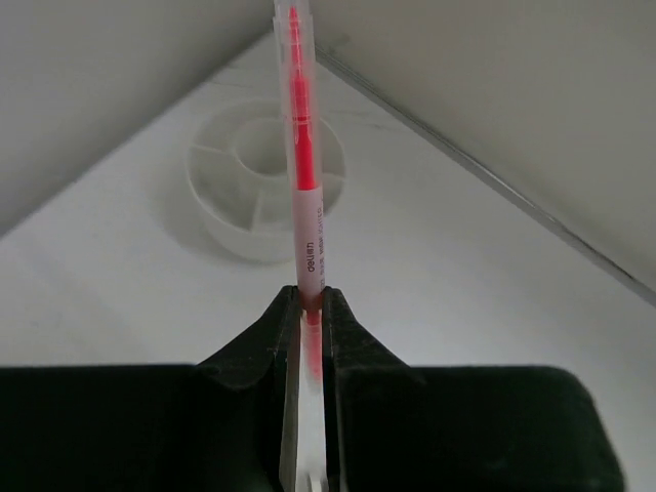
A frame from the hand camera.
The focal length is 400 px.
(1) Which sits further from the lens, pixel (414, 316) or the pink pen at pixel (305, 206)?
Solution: Pixel (414, 316)
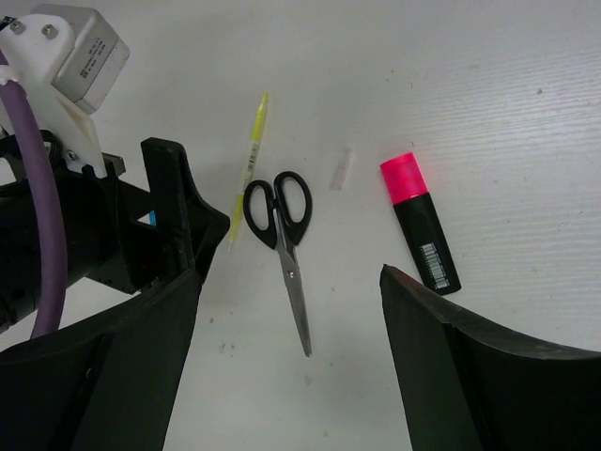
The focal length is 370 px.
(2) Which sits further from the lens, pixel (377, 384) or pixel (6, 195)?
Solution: Pixel (377, 384)
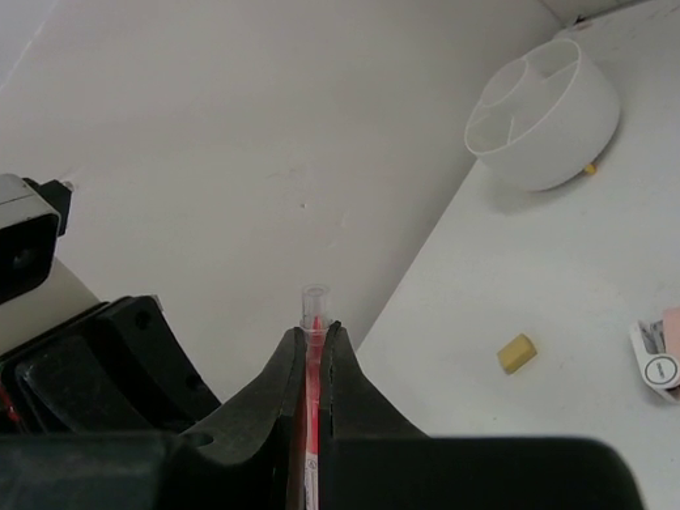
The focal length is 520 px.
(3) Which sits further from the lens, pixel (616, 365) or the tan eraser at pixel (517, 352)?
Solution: The tan eraser at pixel (517, 352)
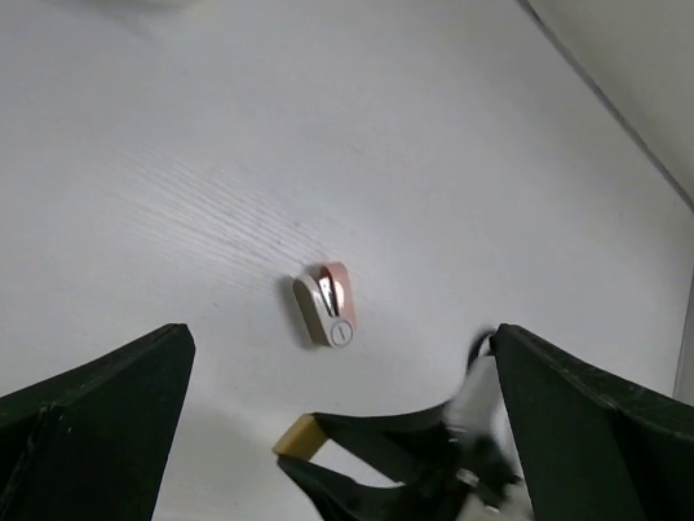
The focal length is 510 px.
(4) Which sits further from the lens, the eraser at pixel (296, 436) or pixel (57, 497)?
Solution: The eraser at pixel (296, 436)
